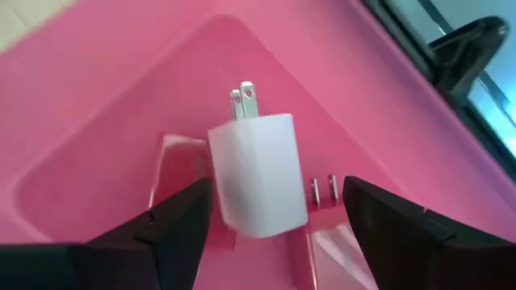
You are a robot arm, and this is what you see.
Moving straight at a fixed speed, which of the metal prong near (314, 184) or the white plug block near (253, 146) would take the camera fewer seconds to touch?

The white plug block

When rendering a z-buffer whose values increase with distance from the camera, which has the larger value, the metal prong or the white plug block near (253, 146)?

The metal prong

